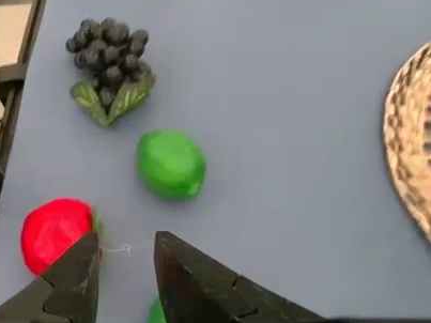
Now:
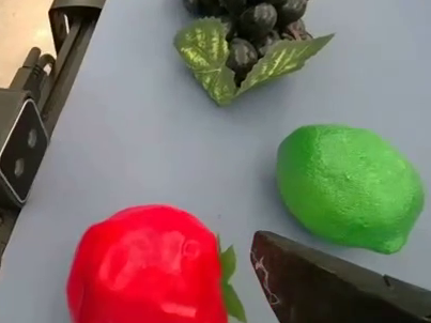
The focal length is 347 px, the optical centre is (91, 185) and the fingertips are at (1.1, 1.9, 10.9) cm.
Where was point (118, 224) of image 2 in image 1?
[37, 213]
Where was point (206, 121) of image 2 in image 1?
[99, 139]
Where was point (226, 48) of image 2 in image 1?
[96, 96]
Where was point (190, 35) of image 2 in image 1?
[78, 90]
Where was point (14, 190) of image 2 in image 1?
out of view
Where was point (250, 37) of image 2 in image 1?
[109, 86]
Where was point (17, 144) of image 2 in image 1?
out of view
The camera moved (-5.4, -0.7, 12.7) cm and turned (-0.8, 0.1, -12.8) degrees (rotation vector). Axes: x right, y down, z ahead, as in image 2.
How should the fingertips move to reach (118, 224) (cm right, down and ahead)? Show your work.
In image 1: (37, 213)
Lens distortion: small
Without the rotation = (37, 213) rotated by (0.8, -0.1, 12.8) degrees = (32, 195)
Shift in x = 32 - 118 = -86 px
Pixels from centre = 32 - 91 = -59 px
Depth = (focal length · move right - pixels from centre · move ahead) / shift = (347 · (-5.4) - (-59) · 12.7) / (-86) = (-1873.8 - (-749.3)) / (-86) = -1124.5 / (-86) = 13.1 cm
Right of the camera = (x - centre x) · depth / focal length = (118 - 91) · 13.1 / 347 = 1.0 cm
Down from the camera = (y - centre y) · depth / focal length = (224 - 185) · 13.1 / 347 = 1.5 cm
From the fingertips = (right, down, depth) - fingertips = (1.0, 1.5, 13.1) - (1.1, 1.9, 10.9) = (-0.1, -0.4, 2.2) cm
If I closed now, would that point be between the fingertips? no
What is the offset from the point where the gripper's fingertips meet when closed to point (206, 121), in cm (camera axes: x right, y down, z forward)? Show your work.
In image 1: (99, 139)
Lens distortion: small
Without the rotation = (99, 139) rotated by (0.8, -0.1, 12.8) degrees = (109, 137)
Shift in x = 109 - 206 = -97 px
Pixels from centre = 109 - 91 = 18 px
Depth = (focal length · move right - pixels from centre · move ahead) / shift = (347 · (-5.4) - 18 · 12.7) / (-97) = (-1873.8 - 228.6) / (-97) = -2102.4 / (-97) = 21.7 cm
Right of the camera = (x - centre x) · depth / focal length = (206 - 91) · 21.7 / 347 = 7.2 cm
Down from the camera = (y - centre y) · depth / focal length = (121 - 185) · 21.7 / 347 = -4.0 cm
From the fingertips = (right, down, depth) - fingertips = (7.2, -4.0, 21.7) - (1.1, 1.9, 10.9) = (6.1, -5.9, 10.8) cm
If I closed now, would that point be between the fingertips? no
